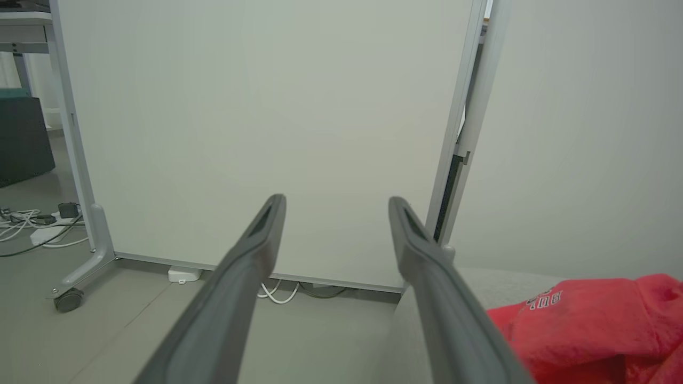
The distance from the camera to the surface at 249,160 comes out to 26.6 inches.
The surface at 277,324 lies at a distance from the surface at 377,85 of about 26.6 inches.
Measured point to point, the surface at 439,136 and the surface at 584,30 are 14.0 inches apart.
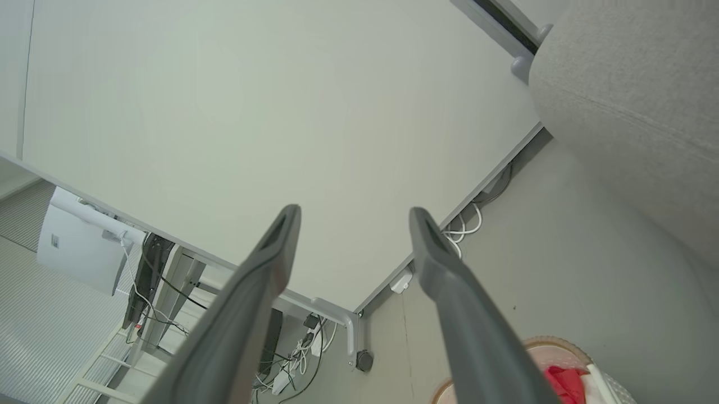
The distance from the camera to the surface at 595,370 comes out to 11.7 inches.
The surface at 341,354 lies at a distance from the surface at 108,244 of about 39.5 inches.
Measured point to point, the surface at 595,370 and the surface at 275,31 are 30.8 inches apart.
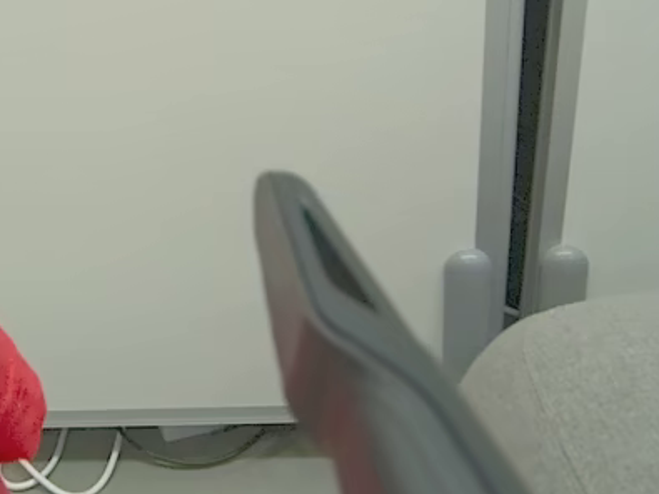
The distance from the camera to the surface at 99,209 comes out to 28.5 inches.
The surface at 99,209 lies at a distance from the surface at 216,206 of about 4.2 inches.
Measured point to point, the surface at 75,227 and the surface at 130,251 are 2.2 inches apart.
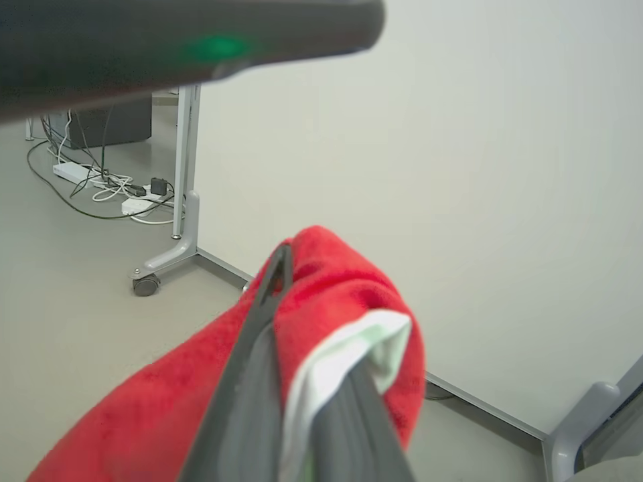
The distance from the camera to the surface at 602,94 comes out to 17.8 inches.
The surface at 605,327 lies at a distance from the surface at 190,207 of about 36.0 inches.
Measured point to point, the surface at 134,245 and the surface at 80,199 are 15.4 inches apart.
